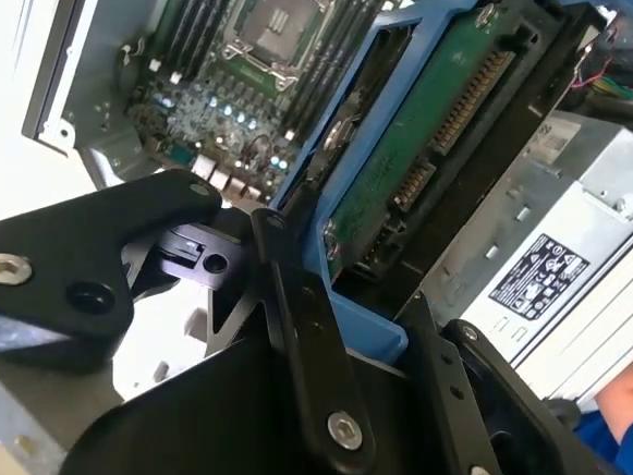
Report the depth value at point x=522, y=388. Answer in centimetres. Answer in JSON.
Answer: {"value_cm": 10.6}
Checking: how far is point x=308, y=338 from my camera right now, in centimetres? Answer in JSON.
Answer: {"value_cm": 8.1}
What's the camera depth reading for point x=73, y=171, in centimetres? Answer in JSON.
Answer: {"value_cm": 30.3}
